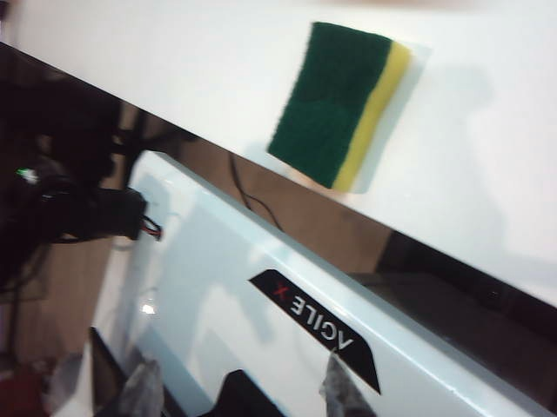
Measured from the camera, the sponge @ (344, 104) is 26.7 centimetres away.
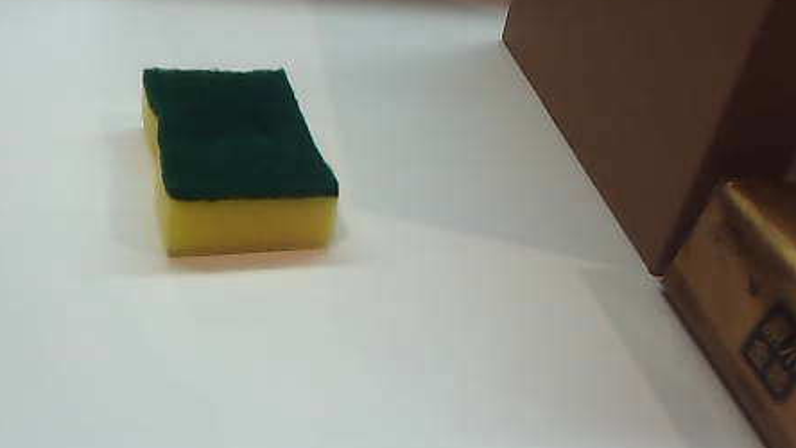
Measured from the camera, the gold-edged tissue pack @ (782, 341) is 27.0 centimetres away.
